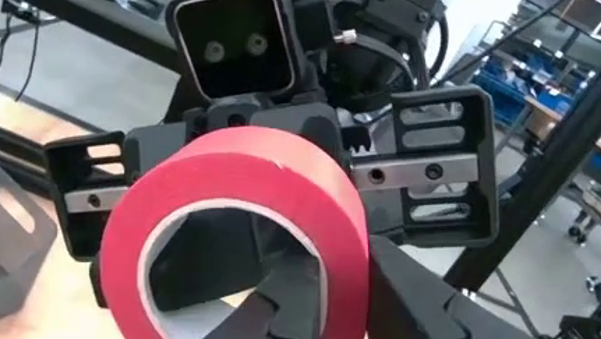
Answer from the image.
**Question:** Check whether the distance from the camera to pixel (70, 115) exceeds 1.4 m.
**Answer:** Yes.

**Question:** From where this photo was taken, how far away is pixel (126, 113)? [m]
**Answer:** About 2.56 m.

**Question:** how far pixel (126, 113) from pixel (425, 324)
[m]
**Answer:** About 2.72 m.

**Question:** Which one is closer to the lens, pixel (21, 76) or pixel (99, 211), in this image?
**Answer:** Pixel (99, 211).

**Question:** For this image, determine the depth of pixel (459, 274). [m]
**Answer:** About 0.57 m.

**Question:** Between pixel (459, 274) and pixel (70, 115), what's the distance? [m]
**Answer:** About 2.23 m.

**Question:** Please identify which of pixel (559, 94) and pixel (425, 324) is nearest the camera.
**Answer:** Pixel (425, 324).

